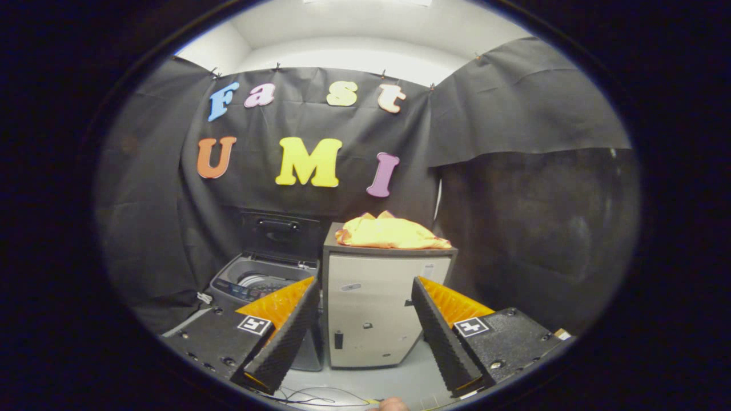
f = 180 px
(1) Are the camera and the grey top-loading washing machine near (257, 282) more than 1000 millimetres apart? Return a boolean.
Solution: False
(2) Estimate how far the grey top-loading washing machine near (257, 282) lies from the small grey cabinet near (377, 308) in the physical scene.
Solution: 517 millimetres
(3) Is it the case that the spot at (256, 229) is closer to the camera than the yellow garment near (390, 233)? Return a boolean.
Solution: False
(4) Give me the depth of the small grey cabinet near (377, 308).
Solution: 459 millimetres
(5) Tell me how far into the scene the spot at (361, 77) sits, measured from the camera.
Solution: 919 millimetres
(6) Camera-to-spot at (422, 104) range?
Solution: 1003 millimetres
